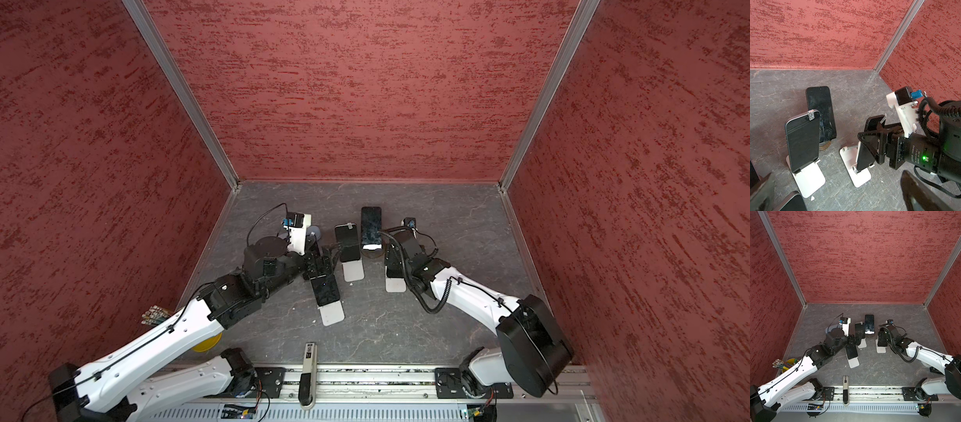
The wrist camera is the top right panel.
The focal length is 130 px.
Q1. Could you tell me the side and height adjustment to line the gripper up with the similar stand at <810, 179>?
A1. 70 mm left / 217 mm down

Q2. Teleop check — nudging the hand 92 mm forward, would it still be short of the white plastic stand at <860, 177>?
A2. yes

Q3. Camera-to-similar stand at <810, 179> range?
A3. roughly 326 mm

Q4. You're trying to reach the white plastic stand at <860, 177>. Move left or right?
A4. right

